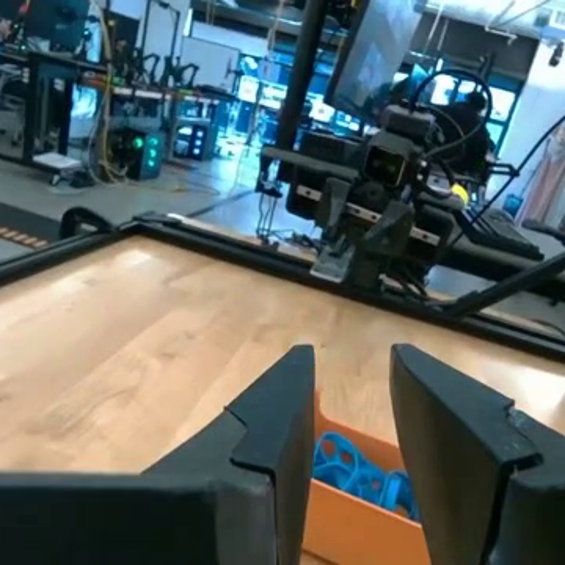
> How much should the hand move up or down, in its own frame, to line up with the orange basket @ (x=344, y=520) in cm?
16.3 down
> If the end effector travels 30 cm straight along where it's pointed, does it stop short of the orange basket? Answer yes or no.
No
